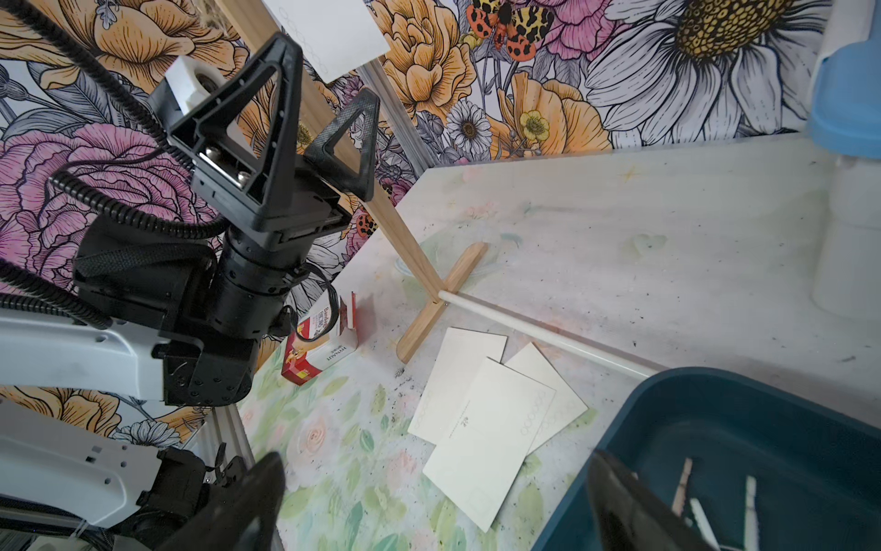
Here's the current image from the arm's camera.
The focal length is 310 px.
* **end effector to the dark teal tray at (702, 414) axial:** 4.6 in
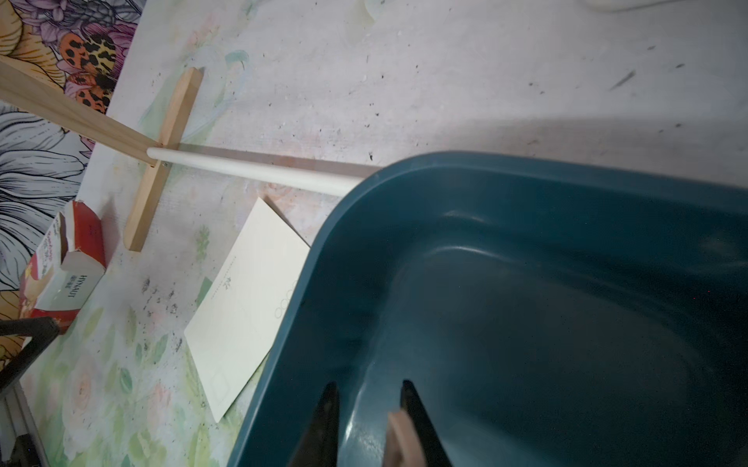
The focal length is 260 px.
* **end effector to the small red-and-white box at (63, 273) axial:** 8.4 in
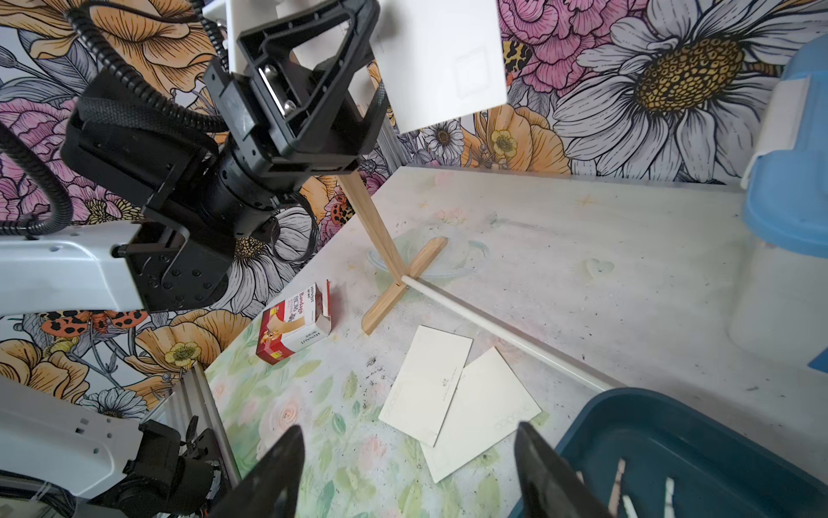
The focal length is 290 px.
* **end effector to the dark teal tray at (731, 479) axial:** 3.1 in
